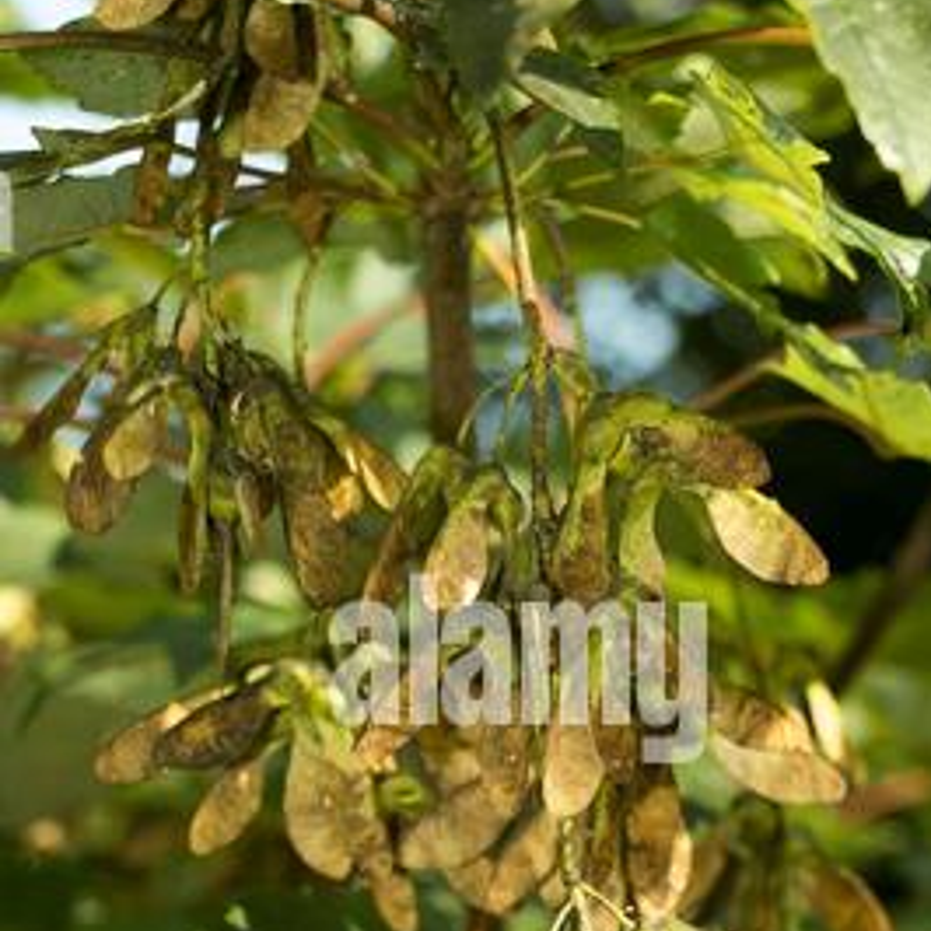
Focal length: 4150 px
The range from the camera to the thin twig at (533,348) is 70 centimetres.
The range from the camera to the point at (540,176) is 81 centimetres.
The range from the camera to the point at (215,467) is 69 centimetres.
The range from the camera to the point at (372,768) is 71 centimetres.
